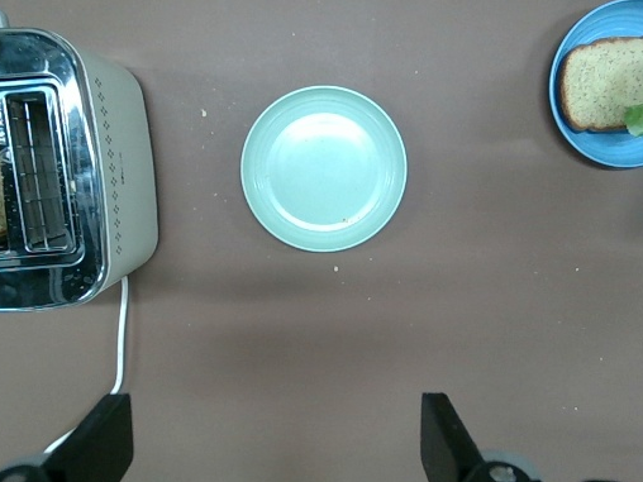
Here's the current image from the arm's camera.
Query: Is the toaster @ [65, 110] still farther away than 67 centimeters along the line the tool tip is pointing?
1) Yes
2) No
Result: 2) No
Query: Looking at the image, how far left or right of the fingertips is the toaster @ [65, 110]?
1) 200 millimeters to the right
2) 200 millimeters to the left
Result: 2) 200 millimeters to the left
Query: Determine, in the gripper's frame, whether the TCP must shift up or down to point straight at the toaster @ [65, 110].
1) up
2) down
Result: 1) up
